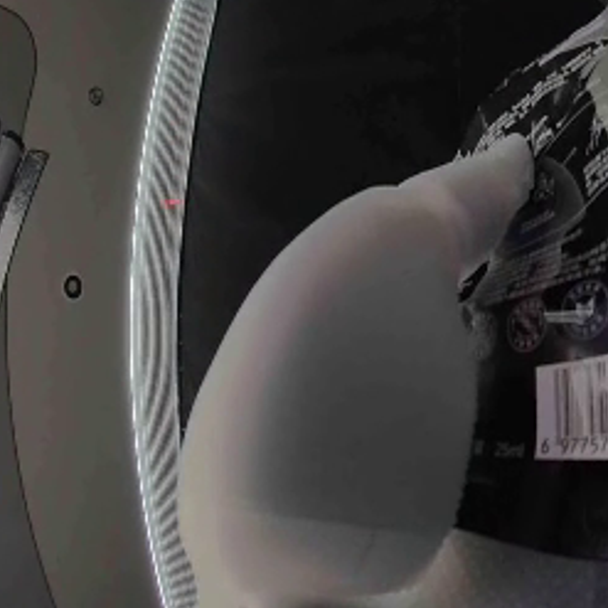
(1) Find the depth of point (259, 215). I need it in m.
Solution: Depth: 1.070 m.
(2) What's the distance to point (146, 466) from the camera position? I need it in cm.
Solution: The depth is 147.2 cm.
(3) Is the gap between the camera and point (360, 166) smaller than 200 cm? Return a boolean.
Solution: true
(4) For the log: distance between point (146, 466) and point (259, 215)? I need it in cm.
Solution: Looks like 108.5 cm.
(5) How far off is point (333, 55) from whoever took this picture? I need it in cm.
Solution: Its depth is about 85.4 cm.
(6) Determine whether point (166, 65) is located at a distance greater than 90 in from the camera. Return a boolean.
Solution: false
